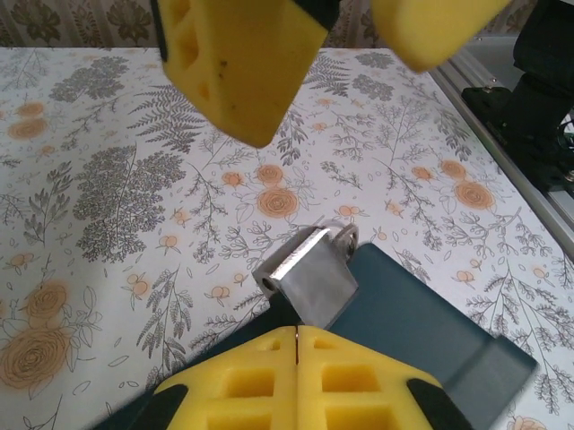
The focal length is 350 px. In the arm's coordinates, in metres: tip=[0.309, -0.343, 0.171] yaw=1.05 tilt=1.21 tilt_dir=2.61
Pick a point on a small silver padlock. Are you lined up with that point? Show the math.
Small silver padlock: at (309, 273)
Spot straight below the gripper: below the image
Error right in the image ≈ 0.004 m
Error up in the image ≈ 0.023 m
Image right, in the arm's axes = (cos(yaw), sin(yaw)) = (cos(1.05), sin(1.05)) = (0.498, 0.867)
Image up, in the arm's axes = (-sin(yaw), cos(yaw)) = (-0.867, 0.498)
Move = error right × image right + error up × image up = 0.004 × (0.498, 0.867) + 0.023 × (-0.867, 0.498) = (-0.018, 0.015) m
Goal = tip + move = (0.309, -0.343) + (-0.018, 0.015) = (0.291, -0.328) m
Length of the move = √((-0.018)² + 0.015²) = 0.023 m
Lined up (within 0.02 m)? 0.023 ≥ 0.02, so no
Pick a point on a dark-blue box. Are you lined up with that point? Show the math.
Dark-blue box: at (430, 313)
Spot straight below the gripper: below the image
Error right in the image ≈ 0.050 m
Error up in the image ≈ 0.022 m
Image right, in the arm's axes = (cos(yaw), sin(yaw)) = (cos(1.05), sin(1.05)) = (0.498, 0.867)
Image up, in the arm's axes = (-sin(yaw), cos(yaw)) = (-0.867, 0.498)
Move = error right × image right + error up × image up = 0.050 × (0.498, 0.867) + 0.022 × (-0.867, 0.498) = (0.006, 0.054) m
Goal = tip + move = (0.309, -0.343) + (0.006, 0.054) = (0.315, -0.289) m
Length of the move = √(0.006² + 0.054²) = 0.054 m
Lined up (within 0.02 m)? 0.054 ≥ 0.02, so no
